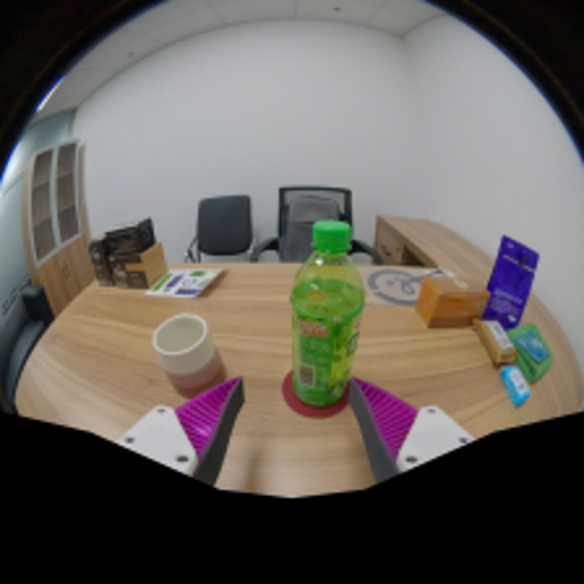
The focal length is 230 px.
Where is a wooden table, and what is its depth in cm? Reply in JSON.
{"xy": [262, 327], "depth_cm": 37.8}
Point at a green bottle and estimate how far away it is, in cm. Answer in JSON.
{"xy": [324, 324], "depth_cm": 17.4}
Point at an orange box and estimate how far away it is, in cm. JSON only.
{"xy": [449, 303], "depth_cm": 33.5}
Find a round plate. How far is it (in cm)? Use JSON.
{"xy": [400, 282], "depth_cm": 50.9}
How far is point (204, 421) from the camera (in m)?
0.092
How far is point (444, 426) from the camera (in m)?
0.067
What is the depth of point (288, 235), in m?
1.116
